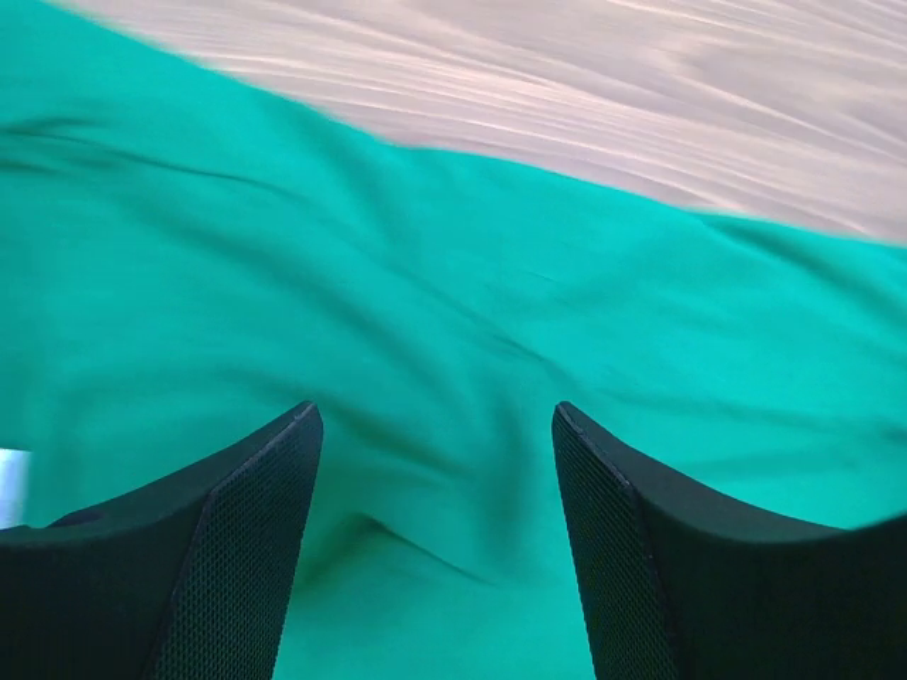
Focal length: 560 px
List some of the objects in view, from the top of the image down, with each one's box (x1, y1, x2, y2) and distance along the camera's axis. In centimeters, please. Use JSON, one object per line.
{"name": "green cloth", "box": [0, 0, 907, 680], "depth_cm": 19.1}
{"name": "white object", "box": [0, 449, 28, 530], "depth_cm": 17.1}

